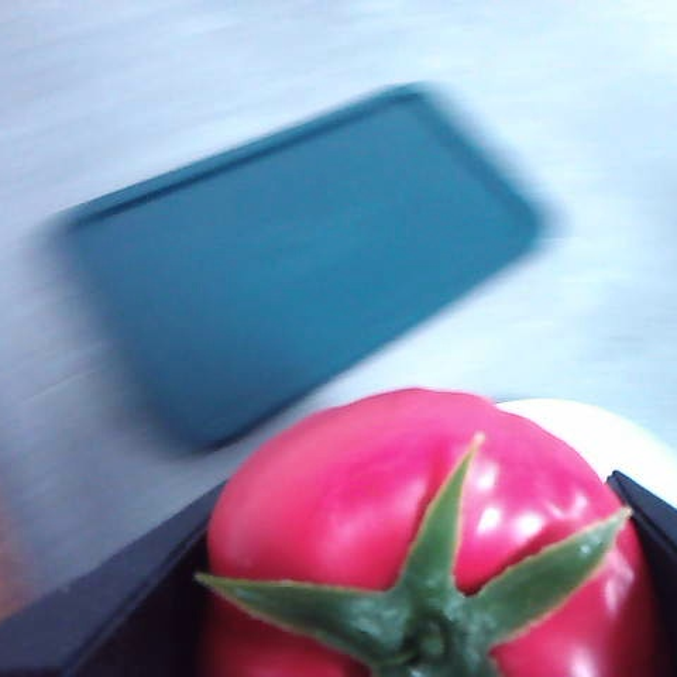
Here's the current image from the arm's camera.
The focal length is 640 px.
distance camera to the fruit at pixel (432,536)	91 mm
